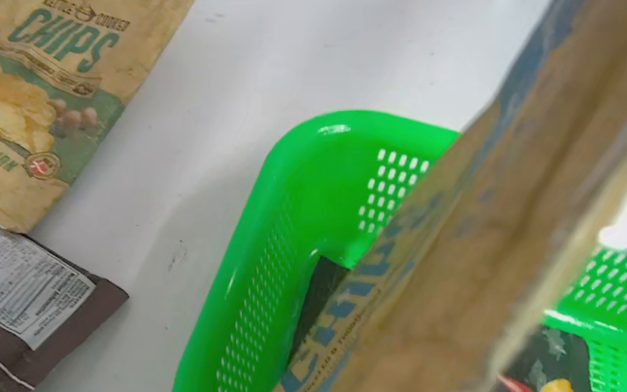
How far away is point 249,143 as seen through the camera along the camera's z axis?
450 millimetres

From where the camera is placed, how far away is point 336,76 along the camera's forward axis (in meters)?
0.51

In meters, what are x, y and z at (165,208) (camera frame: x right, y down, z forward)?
(-0.119, 0.010, 0.397)

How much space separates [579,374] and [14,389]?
34.3 centimetres

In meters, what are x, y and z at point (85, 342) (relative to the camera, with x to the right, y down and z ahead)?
(-0.158, 0.096, 0.323)

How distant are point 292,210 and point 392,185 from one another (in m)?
0.07

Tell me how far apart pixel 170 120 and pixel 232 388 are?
25.4 centimetres

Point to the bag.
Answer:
(454, 282)

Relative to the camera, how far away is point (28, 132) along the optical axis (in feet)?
1.22

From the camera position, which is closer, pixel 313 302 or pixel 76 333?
pixel 76 333

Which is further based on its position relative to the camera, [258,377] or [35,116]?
[35,116]

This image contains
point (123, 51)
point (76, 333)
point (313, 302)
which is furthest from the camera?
point (123, 51)

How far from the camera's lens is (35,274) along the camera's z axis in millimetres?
313

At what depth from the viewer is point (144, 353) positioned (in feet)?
1.08

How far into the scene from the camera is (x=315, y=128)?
0.34m

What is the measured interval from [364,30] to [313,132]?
0.822 ft

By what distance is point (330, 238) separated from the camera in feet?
1.25

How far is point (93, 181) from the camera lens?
15.75 inches
